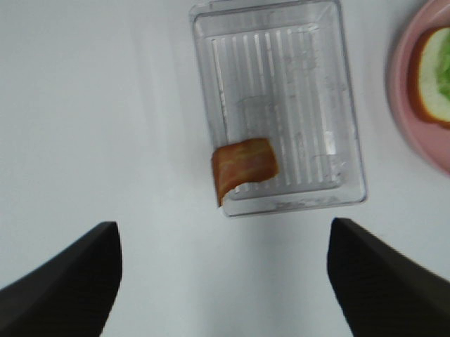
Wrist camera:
**left or right for the bacon**
right

**left or right for the plate located at (430, 140)**
right

**how far away is the bacon from the camera in this shot
(in metres) Roughly is fine. Leave out the unit.**
0.36

**How far ahead of your fingertips is the plate located at (430, 140), counting only the way the gripper faces, in metres? Roughly is fine. Leave out the unit.**
0.23

